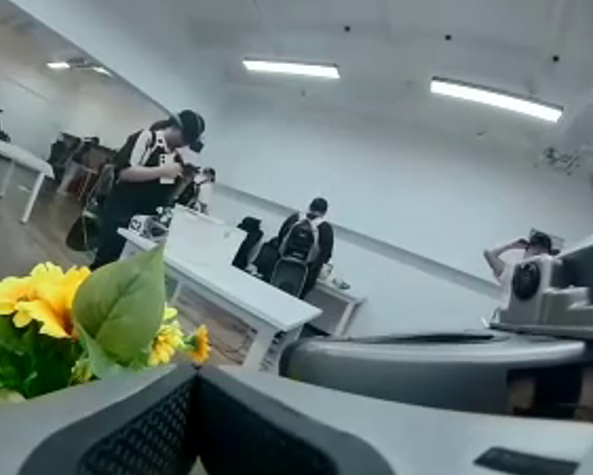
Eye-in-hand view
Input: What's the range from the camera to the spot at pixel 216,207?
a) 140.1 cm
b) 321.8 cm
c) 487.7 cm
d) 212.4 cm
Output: c)
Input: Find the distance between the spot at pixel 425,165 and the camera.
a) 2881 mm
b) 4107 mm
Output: b)
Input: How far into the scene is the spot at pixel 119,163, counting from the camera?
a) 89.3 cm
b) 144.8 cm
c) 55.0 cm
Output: b)
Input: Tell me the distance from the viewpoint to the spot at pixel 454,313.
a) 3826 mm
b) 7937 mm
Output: a)
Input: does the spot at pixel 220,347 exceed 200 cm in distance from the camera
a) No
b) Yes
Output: b)
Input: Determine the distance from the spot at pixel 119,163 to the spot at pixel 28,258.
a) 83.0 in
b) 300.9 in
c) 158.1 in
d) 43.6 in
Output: d)
